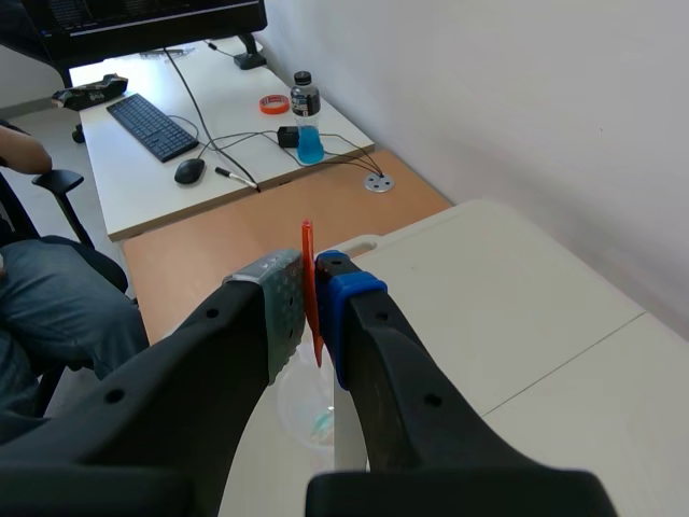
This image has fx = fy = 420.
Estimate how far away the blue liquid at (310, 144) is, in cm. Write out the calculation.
Real size ≈ 9.5 cm
Endpoints: (310, 126), (310, 164)
Size in the image = 164 − 126 = 38 px
Depth = focal length × real size ÷ size in the image = 420 × 9.5 ÷ 38 = 105.0 cm
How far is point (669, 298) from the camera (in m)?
0.615
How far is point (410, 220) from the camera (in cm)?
96.4
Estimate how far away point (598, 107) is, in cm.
59.5
